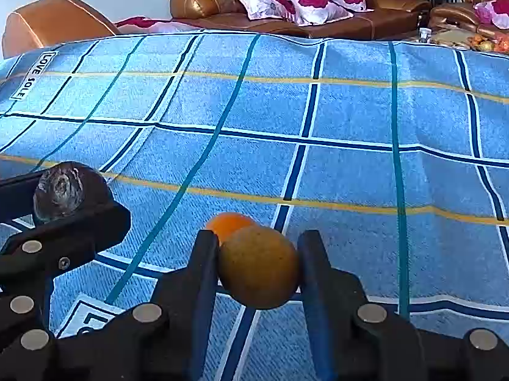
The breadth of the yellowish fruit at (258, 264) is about 1.0 inches.
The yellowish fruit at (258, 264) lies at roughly 4.1 inches from the camera.
